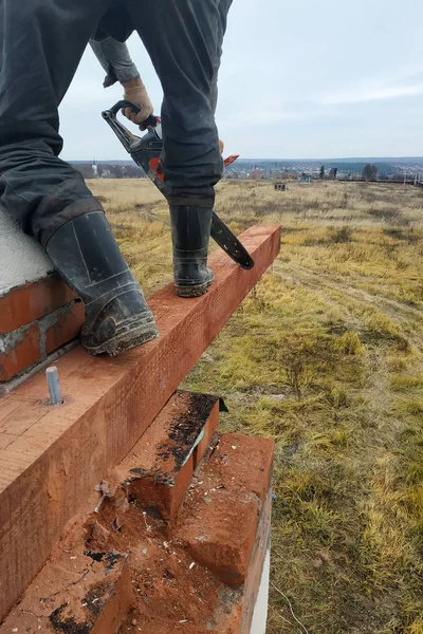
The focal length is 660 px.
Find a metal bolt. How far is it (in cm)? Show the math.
Location: (54, 386)
Edge pixels: (51, 368), (56, 404)
Size in pixels = √((56 − 51)² + (404 − 368)²) = 36 px
True size ≈ 5.3 cm
Distance from the camera = focal length × true size / size in pixels = 660 × 5.3 / 36 = 97.2 cm
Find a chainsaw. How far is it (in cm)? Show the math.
Location: (154, 172)
Edge pixels: (112, 107), (252, 267)
Size in pixels = √((252 − 112)² + (267 − 107)²) = 213 px
True size ≈ 55.4 cm
Distance from the camera = focal length × true size / size in pixels = 660 × 55.4 / 213 = 171.7 cm
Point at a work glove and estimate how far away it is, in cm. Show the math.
Location: (140, 101)
Edge pixels: (135, 86), (141, 129)
Size in pixels = √((141 − 135)² + (129 − 86)²) = 43 px
True size ≈ 11.2 cm
Distance from the camera = focal length × true size / size in pixels = 660 × 11.2 / 43 = 171.9 cm
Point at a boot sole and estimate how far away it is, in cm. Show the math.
Location: (126, 340)
Edge pixels: (89, 353), (157, 330)
Size in pixels = √((157 − 89)² + (353 − 330)²) = 72 px
True size ≈ 11.9 cm
Distance from the camera = focal length × true size / size in pixels = 660 × 11.9 / 72 = 109.1 cm
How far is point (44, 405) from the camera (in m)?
0.970
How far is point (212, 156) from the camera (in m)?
1.353
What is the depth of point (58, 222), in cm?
105.8
